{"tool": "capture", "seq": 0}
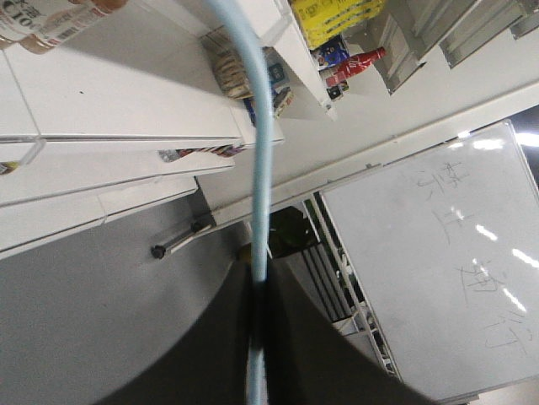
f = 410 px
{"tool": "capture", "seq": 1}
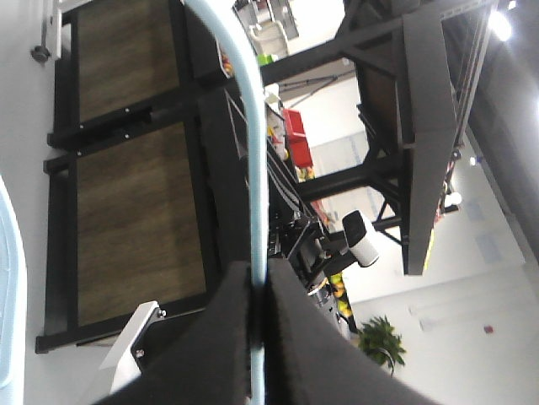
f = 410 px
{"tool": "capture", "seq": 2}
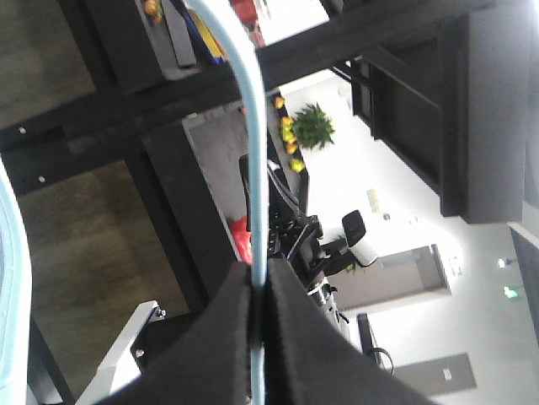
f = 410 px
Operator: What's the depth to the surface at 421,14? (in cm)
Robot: 77 centimetres.
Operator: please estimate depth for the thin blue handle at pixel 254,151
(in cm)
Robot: 9 centimetres.
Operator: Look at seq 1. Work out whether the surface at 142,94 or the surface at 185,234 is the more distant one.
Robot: The surface at 142,94.
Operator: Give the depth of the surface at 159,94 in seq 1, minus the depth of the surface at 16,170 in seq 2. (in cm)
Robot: 48 centimetres.
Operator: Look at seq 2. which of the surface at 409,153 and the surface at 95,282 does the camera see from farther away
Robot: The surface at 409,153.
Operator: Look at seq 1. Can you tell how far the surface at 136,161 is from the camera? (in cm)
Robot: 141 centimetres.
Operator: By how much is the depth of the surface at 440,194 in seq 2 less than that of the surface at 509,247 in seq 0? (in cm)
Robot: 96 centimetres.
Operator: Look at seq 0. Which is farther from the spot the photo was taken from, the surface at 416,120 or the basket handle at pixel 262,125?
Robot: The surface at 416,120.
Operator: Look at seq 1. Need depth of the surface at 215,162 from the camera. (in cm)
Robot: 127 centimetres.
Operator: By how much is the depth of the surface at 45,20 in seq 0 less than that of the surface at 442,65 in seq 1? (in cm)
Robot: 67 centimetres.
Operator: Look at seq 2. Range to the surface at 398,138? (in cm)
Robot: 157 centimetres.
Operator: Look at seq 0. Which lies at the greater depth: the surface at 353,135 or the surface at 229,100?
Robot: The surface at 353,135.
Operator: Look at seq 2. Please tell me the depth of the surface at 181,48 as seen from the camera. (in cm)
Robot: 119 centimetres.
